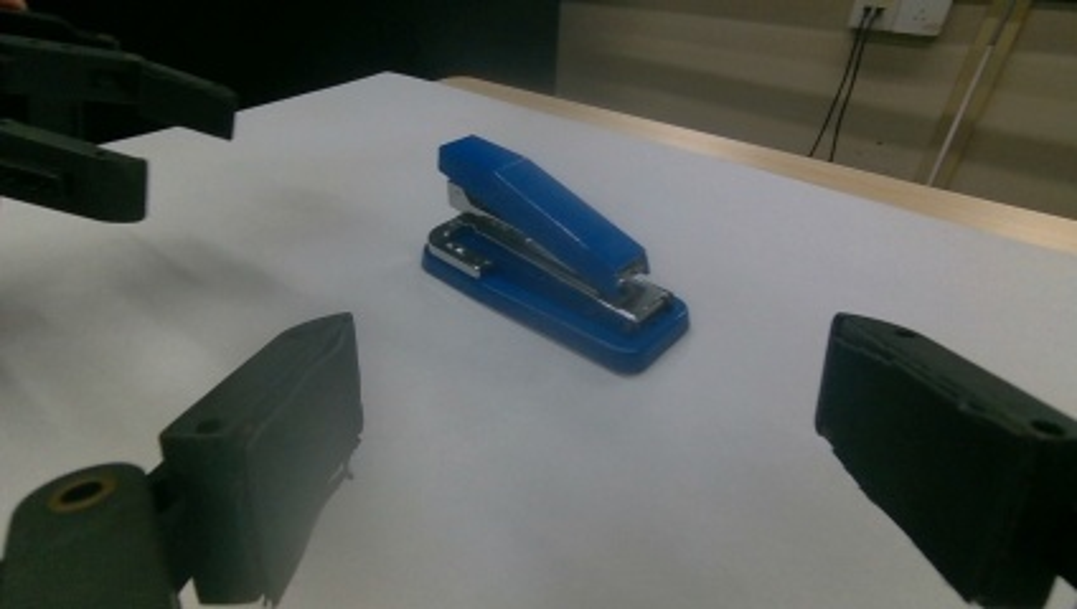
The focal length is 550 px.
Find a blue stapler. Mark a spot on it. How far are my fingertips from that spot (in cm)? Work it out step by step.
Where the fingertips would meet: at (581, 335), depth ~ 11.2 cm
Blue stapler: at (529, 252), depth ~ 24.8 cm
Ahead = object depth - fingertip depth = 24.8 - 11.2 = 13.6 cm
Right of the fingertips ~ -1.2 cm
Down from the fingertips ~ -2.9 cm
Distance = sqrt(ahead**2 + right**2 + down**2) = sqrt(13.6**2 + (-1.2)**2 + (-2.9)**2) = 14.0 cm
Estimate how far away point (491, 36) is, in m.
1.118
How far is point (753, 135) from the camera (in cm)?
140.7
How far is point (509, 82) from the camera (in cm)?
121.8
